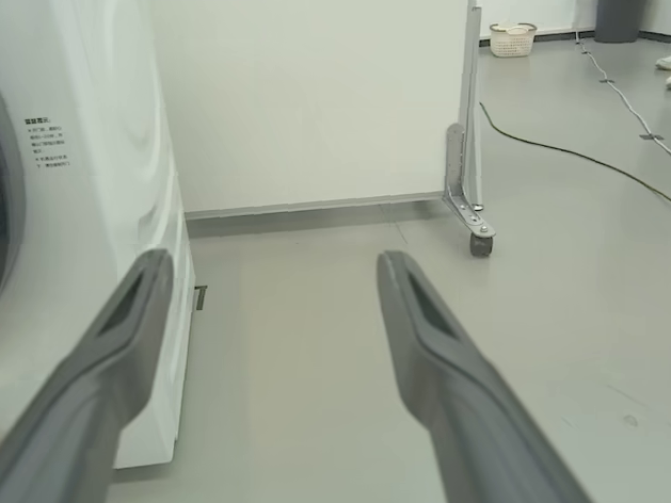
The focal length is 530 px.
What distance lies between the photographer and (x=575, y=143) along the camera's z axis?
1611 mm

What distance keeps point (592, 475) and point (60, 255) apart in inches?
24.68

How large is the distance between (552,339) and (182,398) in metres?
0.565

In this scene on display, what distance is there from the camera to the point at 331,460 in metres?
0.674

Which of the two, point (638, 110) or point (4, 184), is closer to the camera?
point (4, 184)

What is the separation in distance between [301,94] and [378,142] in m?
0.193

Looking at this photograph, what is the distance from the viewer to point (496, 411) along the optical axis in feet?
0.267

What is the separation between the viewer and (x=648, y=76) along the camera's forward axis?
2203mm

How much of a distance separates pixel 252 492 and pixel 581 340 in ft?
1.787

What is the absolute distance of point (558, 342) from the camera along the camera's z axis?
0.865m

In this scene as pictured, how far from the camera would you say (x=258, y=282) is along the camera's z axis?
1.021m

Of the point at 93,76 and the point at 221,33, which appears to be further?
the point at 221,33

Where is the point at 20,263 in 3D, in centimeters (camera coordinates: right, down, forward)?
(-29.6, 1.3, 46.1)

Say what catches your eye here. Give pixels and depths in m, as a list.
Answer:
- dark bin [622,11]: 2.723 m

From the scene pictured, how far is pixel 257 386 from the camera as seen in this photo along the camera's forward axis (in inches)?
30.85

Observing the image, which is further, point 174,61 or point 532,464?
point 174,61

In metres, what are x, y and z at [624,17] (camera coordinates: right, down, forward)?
(1.415, -1.158, 2.740)

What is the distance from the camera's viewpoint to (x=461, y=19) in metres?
1.004
